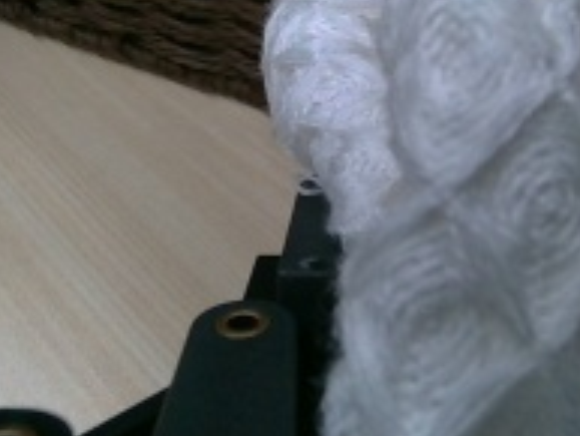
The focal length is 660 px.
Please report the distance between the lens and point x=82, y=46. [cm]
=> 23.5 centimetres.
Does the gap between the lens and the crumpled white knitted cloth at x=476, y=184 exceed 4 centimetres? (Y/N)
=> Y.
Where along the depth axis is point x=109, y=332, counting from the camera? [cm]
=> 17.9 centimetres.
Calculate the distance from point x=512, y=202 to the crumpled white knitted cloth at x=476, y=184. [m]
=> 0.004 metres.
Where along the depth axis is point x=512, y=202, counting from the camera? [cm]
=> 6.1 centimetres.
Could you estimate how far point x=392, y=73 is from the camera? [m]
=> 0.071 metres.
